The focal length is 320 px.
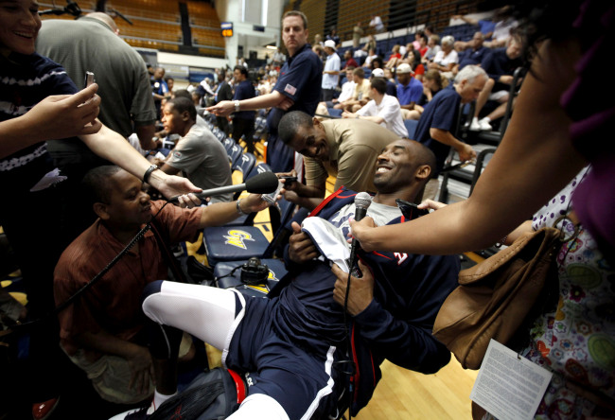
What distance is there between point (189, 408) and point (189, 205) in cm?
77

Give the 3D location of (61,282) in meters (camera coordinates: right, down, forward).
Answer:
(-1.12, 0.33, 1.48)

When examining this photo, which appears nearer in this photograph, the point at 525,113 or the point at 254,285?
the point at 525,113

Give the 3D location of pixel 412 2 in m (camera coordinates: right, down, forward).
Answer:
(3.49, -6.88, 10.76)

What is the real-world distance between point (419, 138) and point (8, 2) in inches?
117

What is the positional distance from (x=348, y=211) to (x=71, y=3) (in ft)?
7.71

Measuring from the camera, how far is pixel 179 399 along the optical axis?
1166 mm

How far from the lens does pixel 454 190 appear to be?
4086mm

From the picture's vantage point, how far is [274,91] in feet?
9.32

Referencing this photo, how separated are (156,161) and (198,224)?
5.43ft

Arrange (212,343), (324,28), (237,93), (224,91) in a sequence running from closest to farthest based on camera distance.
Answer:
(212,343) < (237,93) < (224,91) < (324,28)

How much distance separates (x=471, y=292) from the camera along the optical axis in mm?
835

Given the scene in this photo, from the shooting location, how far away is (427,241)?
2.35 feet

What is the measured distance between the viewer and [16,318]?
6.10 ft

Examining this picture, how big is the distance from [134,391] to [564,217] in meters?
1.90

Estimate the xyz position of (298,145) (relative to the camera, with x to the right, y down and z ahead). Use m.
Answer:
(-0.07, -0.47, 2.37)

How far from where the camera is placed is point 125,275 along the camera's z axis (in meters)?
1.63

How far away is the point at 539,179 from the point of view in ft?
1.73

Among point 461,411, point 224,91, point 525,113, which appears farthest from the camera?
point 224,91

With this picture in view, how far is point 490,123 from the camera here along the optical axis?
4.92 m

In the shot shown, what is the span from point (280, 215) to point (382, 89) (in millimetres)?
2616

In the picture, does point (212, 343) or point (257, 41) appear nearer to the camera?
point (212, 343)
